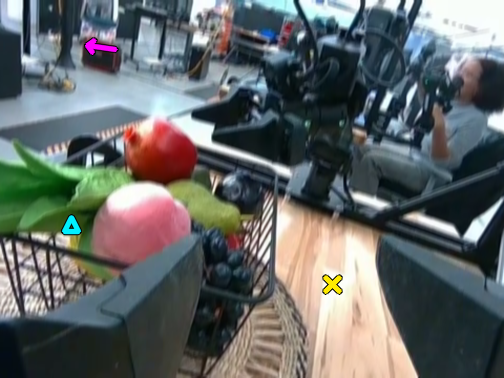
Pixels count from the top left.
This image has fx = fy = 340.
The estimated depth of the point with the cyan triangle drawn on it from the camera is 0.26 metres.
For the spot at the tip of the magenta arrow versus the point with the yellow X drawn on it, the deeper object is the spot at the tip of the magenta arrow.
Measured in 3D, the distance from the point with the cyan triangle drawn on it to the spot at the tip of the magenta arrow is 5.04 metres.
